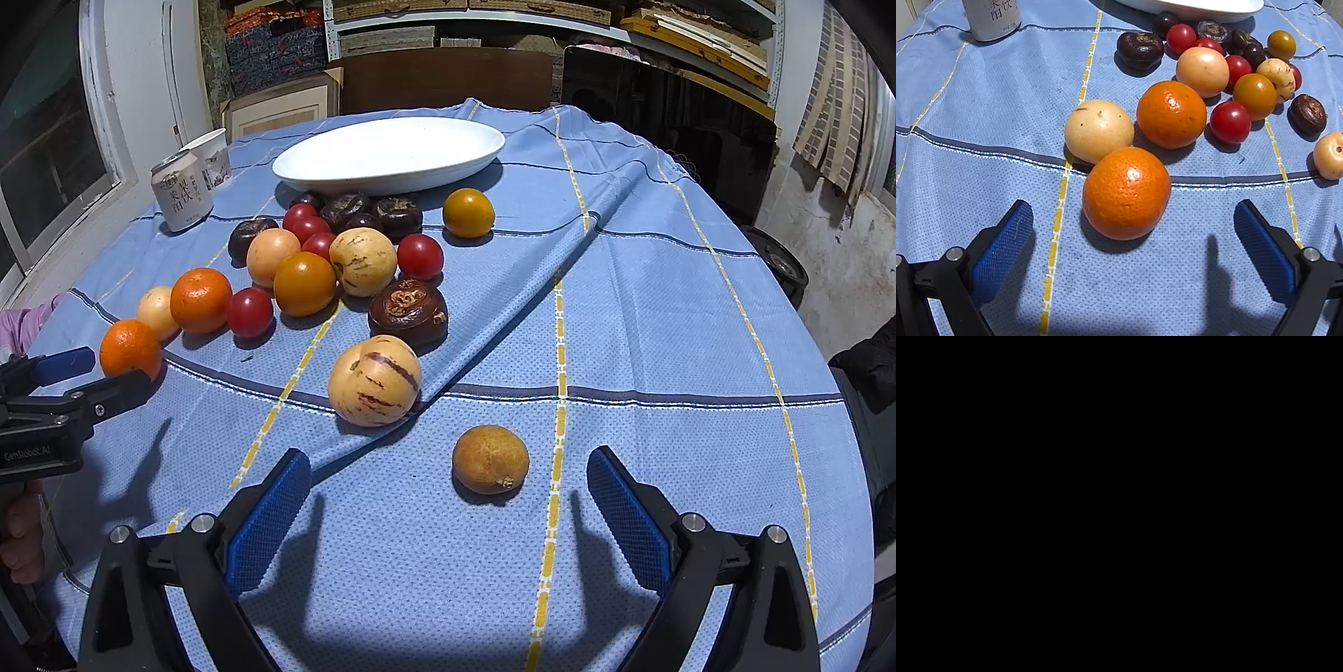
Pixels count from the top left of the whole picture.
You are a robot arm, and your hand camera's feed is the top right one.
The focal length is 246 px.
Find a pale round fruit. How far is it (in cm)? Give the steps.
Position in the image: (1099, 131)
Edge pixels: (1066, 145), (1126, 113)
Apparent span = sqrt((1126 - 1066)^2 + (145 - 113)^2) = 68 px
Physical span ≈ 4.1 cm
Depth = focal length * physical span / apparent span = 246 * 4.1 / 68 = 14.8 cm
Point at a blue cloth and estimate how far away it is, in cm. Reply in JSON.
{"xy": [976, 111], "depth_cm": 17.5}
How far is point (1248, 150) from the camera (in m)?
0.171
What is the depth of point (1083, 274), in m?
0.116
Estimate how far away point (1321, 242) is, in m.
0.125
